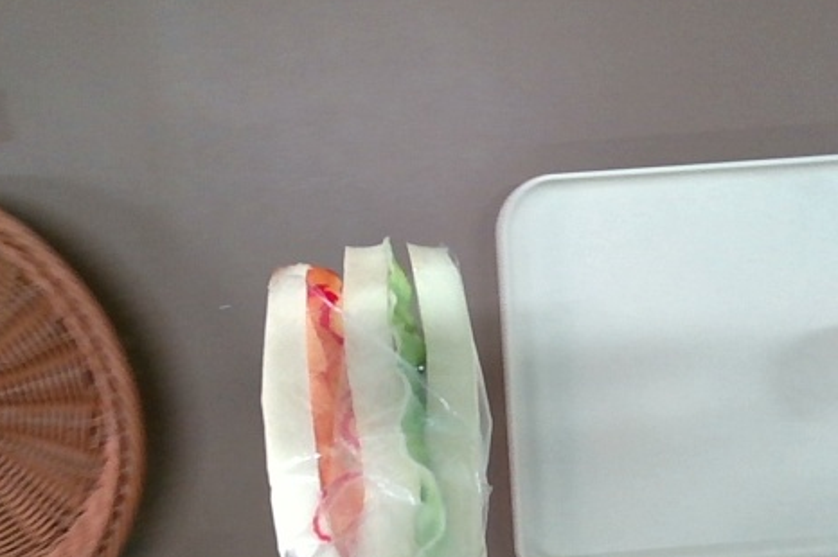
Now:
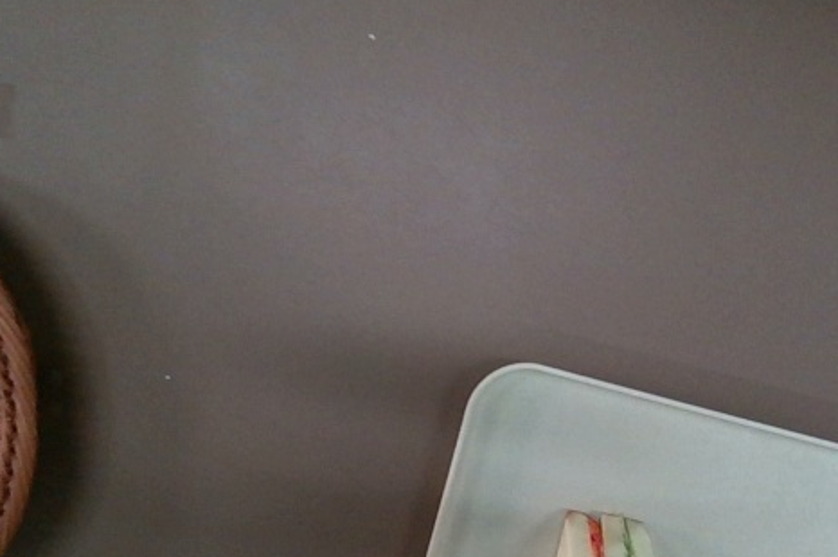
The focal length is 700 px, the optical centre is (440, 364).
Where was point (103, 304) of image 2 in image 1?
[146, 260]
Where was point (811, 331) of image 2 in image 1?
[782, 62]
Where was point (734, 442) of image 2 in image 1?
[746, 188]
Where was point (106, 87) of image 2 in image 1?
[82, 60]
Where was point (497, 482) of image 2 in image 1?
[547, 298]
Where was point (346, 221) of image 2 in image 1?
[335, 108]
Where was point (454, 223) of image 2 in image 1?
[431, 76]
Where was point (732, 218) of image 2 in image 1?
out of view
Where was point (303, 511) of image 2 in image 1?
hidden
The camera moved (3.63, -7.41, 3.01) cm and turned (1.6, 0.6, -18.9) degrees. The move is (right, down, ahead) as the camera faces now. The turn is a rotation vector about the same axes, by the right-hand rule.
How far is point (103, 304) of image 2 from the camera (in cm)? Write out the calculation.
Match in image 1: (146, 260)
Lens distortion: small
Without the rotation = (146, 260) rotated by (-1.6, -0.6, 18.9) degrees = (186, 189)
Shift in y = 189 - 304 = -115 px
Pixels from centre = 189 - 364 = -175 px
Depth = (focal length * move down - pixels from centre * move ahead) / shift = (700 * (-7.41) - (-175) * 3.01) / (-115) = (-5187 - (-526.75)) / (-115) = -4660.25 / (-115) = 40.5 cm
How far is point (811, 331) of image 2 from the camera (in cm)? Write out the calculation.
Match in image 1: (782, 62)
Lens distortion: small
Without the rotation = (782, 62) rotated by (-1.6, -0.6, 18.9) degrees = (845, 210)
Shift in y = 210 - 331 = -121 px
Pixels from centre = 210 - 364 = -154 px
Depth = (focal length * move down - pixels from centre * move ahead) / shift = (700 * (-7.41) - (-154) * 3.01) / (-121) = (-5187 - (-463.54)) / (-121) = -4723.46 / (-121) = 39.0 cm
